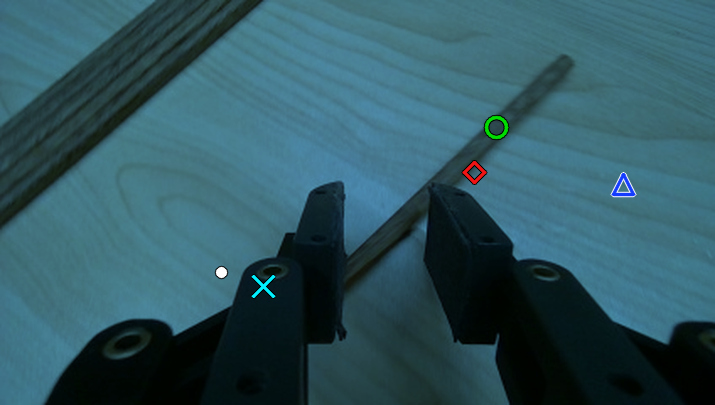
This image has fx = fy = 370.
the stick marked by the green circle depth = 13.1 cm.
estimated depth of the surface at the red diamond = 12.3 cm.
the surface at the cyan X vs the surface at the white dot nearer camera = The surface at the cyan X.
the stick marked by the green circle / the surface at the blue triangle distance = 4.4 cm.
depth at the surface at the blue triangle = 11.9 cm.
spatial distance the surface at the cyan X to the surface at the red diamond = 8.4 cm.
